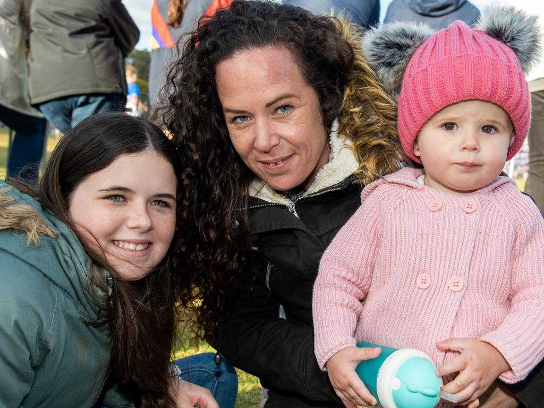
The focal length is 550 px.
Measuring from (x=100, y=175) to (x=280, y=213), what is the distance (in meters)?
0.66

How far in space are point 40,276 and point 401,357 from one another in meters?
1.04

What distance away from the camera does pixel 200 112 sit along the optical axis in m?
2.21

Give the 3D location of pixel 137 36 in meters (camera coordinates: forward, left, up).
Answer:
(4.19, 1.02, 1.27)

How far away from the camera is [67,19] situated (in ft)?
12.0

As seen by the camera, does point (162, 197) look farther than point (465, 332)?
Yes

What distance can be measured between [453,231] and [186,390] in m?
1.24

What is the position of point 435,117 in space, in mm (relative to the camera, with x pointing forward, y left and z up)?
(1708, -508, 269)

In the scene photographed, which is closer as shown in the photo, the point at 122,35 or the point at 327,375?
the point at 327,375

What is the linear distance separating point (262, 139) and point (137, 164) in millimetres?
452

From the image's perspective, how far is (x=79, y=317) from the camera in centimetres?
173

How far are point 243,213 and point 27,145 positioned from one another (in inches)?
108

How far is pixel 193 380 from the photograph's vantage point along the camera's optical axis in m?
2.46

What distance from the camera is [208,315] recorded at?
7.43 ft

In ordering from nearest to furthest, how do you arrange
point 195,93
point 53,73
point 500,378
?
1. point 500,378
2. point 195,93
3. point 53,73

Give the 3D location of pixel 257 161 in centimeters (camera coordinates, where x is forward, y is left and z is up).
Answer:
(210, 5, 16)

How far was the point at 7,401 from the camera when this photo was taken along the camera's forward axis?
1.57 m

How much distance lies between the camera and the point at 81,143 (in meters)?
1.98

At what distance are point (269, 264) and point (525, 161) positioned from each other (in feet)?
40.0

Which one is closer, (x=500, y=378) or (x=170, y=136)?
(x=500, y=378)

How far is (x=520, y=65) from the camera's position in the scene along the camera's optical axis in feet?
5.79

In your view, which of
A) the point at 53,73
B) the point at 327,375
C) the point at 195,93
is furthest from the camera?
the point at 53,73

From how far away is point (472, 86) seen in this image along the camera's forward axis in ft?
5.31
